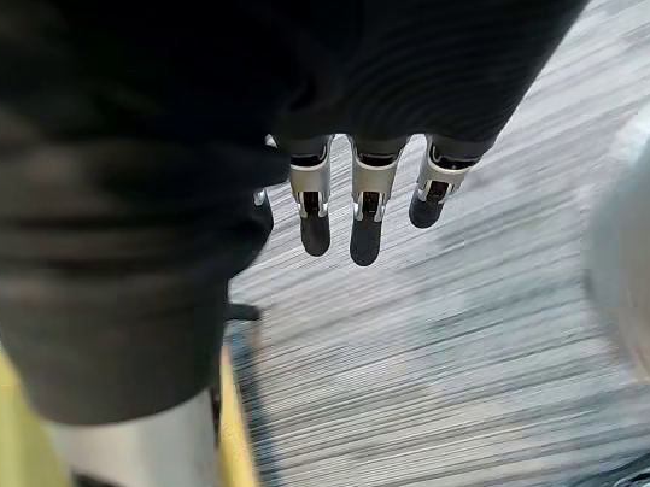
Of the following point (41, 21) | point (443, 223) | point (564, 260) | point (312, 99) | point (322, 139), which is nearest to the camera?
point (41, 21)

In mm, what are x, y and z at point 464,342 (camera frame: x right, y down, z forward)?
(213, 151, 544)

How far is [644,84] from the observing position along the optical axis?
51.2 cm

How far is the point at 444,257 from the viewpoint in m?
0.58

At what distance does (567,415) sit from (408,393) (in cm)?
21.8

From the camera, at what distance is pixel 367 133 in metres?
0.08

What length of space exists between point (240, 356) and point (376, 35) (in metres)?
0.72

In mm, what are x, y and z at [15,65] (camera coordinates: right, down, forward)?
(-29, -17, 36)

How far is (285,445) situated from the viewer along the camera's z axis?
0.64 metres

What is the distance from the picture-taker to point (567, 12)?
0.180 ft

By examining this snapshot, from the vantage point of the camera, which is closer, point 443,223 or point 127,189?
point 127,189

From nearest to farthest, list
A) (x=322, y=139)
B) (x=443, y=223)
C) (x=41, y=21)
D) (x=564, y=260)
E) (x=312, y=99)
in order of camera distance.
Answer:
(x=41, y=21) → (x=312, y=99) → (x=322, y=139) → (x=564, y=260) → (x=443, y=223)

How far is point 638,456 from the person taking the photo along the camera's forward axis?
43.2cm

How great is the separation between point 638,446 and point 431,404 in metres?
0.26

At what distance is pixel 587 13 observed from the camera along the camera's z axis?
22.15 inches

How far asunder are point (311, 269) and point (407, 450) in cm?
33.9

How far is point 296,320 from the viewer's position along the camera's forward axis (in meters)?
0.67

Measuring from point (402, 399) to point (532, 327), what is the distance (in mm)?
225

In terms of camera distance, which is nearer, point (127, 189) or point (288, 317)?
point (127, 189)

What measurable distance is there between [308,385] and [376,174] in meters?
0.58

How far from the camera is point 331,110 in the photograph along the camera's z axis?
0.07m

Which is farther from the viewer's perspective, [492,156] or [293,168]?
[492,156]

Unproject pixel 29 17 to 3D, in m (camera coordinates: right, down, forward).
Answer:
(-0.026, -0.020, 0.034)
